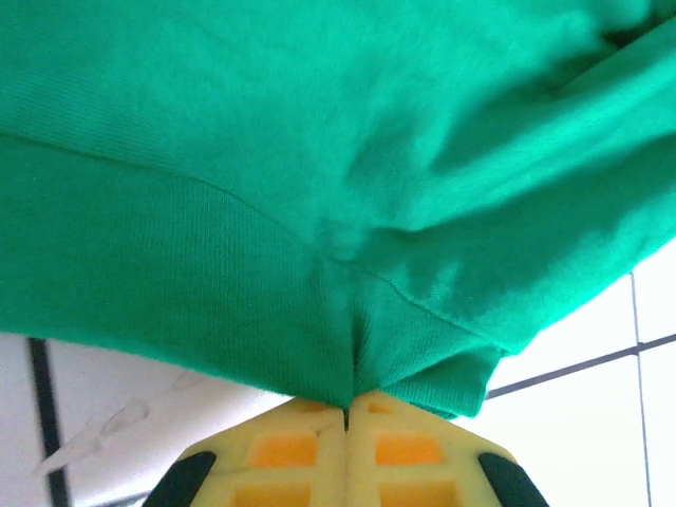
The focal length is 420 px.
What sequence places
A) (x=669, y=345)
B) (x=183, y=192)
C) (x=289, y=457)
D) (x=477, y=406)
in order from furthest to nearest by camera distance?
1. (x=669, y=345)
2. (x=477, y=406)
3. (x=183, y=192)
4. (x=289, y=457)

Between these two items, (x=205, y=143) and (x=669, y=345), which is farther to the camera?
(x=669, y=345)

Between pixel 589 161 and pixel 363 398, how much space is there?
4.62 inches

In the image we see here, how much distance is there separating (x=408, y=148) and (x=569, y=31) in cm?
7.7

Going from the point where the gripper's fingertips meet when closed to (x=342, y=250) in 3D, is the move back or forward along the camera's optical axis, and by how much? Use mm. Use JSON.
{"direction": "forward", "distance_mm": 20}

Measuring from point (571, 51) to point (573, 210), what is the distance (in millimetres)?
56

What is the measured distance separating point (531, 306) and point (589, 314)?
0.050 metres

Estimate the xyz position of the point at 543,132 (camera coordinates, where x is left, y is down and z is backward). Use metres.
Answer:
(-0.064, -0.038, -0.127)

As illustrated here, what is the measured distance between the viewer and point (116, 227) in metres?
0.091

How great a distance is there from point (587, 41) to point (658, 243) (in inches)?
2.91

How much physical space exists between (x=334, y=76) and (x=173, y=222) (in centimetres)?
5.7

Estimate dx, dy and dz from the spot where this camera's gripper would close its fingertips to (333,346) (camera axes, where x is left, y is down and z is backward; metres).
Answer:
(0.002, -0.012, -0.008)

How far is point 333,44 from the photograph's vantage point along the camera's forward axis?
4.33 inches

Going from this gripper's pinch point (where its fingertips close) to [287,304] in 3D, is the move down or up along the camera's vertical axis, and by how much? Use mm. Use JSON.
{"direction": "up", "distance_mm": 22}

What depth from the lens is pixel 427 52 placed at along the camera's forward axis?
121 mm

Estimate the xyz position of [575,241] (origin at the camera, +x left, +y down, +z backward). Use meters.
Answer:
(-0.075, -0.005, -0.130)

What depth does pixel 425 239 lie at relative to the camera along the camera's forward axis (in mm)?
121

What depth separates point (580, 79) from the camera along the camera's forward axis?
0.453 ft

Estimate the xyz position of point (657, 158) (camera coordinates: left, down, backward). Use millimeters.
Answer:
(-114, -34, -146)

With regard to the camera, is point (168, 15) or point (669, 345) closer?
point (168, 15)

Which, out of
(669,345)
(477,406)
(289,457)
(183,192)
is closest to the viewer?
(289,457)

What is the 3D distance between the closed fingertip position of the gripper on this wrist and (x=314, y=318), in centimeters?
2.2

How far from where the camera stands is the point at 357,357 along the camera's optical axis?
0.350 ft

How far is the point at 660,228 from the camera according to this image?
5.54 inches

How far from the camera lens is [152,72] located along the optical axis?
0.302 ft

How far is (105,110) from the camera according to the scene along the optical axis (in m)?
0.089

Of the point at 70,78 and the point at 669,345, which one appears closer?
the point at 70,78
